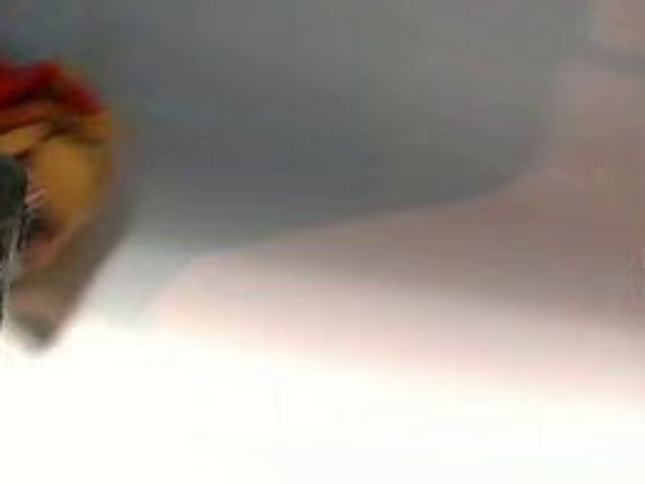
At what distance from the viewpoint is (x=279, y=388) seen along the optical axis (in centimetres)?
28.7

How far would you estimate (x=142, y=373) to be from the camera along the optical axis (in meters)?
0.279

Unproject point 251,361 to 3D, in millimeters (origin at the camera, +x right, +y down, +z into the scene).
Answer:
(-20, 33, 293)

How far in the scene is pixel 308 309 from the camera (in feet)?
1.028

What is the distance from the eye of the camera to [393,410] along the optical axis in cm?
28.9

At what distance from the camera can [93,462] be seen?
0.836 ft

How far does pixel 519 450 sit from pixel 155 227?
0.129m

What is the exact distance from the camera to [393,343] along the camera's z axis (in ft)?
1.015

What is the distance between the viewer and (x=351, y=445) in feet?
0.910

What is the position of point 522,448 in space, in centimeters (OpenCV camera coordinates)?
(5.4, 5.5, 28.4)

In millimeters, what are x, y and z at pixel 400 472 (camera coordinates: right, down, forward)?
(20, 59, 273)

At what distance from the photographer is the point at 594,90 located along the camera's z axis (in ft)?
1.254

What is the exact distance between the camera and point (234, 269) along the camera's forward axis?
1.046 ft

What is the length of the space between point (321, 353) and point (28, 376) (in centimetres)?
8.4
